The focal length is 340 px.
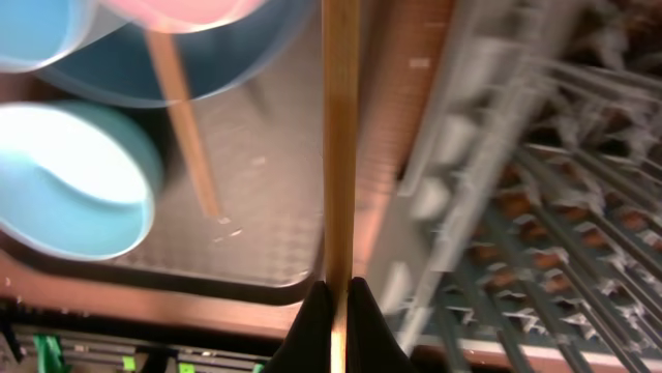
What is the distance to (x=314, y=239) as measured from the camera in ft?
0.987

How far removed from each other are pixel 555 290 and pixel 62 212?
0.441 meters

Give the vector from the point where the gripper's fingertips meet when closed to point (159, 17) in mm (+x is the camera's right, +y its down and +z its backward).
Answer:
(-68, -103, -40)

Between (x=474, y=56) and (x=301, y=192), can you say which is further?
(x=301, y=192)

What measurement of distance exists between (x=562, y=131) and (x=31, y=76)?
14.58 inches

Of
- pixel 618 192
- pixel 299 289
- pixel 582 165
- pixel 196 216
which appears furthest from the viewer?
pixel 299 289

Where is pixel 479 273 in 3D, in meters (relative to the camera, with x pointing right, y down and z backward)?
(0.136, 0.079, -0.299)

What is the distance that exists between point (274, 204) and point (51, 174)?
18.0 centimetres

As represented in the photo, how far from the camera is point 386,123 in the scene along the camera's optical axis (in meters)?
0.245

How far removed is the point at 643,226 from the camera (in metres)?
0.281

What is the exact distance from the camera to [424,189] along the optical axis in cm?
20.9

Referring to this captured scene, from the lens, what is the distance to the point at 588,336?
318 millimetres

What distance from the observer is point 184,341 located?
372 millimetres

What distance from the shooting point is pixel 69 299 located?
352 mm

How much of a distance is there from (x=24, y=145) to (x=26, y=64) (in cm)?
12.6

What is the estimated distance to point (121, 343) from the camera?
0.365 meters

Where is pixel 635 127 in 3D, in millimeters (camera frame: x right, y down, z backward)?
(207, -38, -224)

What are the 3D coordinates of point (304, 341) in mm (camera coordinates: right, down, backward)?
(-4, 28, -61)

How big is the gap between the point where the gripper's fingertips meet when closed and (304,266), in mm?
228

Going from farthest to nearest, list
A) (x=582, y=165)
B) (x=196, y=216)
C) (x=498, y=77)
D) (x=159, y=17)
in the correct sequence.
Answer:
1. (x=196, y=216)
2. (x=582, y=165)
3. (x=498, y=77)
4. (x=159, y=17)

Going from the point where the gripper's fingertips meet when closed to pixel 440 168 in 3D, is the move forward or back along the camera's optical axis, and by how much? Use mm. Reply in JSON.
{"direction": "forward", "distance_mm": 103}

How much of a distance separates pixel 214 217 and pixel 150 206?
6.4cm

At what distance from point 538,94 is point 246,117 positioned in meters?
0.200

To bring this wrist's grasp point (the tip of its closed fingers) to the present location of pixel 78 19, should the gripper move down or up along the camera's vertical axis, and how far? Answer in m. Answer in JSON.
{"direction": "up", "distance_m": 0.102}

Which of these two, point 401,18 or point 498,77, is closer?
point 498,77

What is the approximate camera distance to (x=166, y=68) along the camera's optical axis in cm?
21.1
